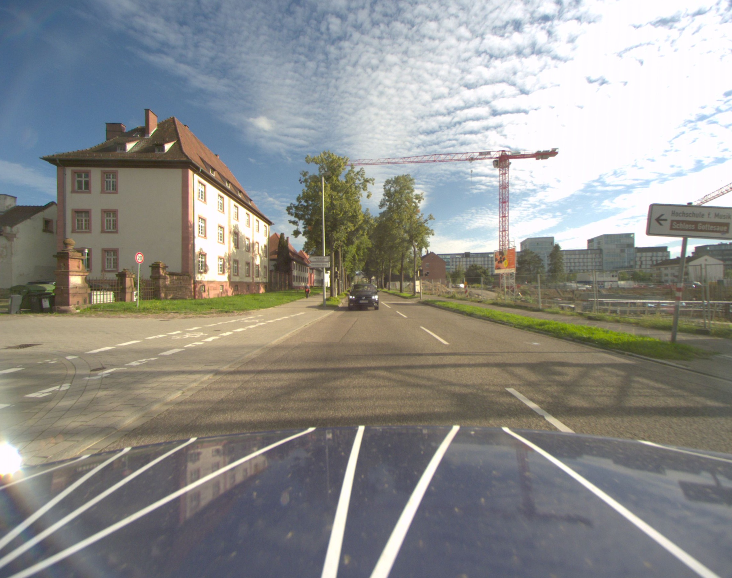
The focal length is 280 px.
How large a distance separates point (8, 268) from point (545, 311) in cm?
4015

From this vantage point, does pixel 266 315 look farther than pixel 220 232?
No

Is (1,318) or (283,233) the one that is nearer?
(1,318)

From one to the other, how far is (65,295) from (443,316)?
18.9m

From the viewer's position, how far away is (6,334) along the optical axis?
28.6 feet

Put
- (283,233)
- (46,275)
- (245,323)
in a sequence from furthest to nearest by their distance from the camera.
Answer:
(283,233), (46,275), (245,323)

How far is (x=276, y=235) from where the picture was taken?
223 feet

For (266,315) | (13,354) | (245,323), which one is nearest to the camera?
(13,354)

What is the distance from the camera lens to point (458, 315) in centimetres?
1609

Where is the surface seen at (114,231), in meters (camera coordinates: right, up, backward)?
(-21.28, 4.82, -23.27)

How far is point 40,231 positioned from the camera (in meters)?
24.8

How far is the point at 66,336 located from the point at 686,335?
18.7 metres

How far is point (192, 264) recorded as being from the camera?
942 inches

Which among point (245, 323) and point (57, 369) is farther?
point (245, 323)

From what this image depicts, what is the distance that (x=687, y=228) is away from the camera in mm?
6215

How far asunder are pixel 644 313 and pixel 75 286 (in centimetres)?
2891

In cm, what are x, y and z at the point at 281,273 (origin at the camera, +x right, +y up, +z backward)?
(-1830, 331, -5967)

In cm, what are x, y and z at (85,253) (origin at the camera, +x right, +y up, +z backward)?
(-2183, 274, -2141)

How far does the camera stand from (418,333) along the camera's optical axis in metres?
9.39

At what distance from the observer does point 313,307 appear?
761 inches

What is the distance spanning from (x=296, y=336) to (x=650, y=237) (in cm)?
918

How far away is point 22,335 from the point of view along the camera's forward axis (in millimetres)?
8567

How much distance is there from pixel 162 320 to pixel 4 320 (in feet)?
21.0
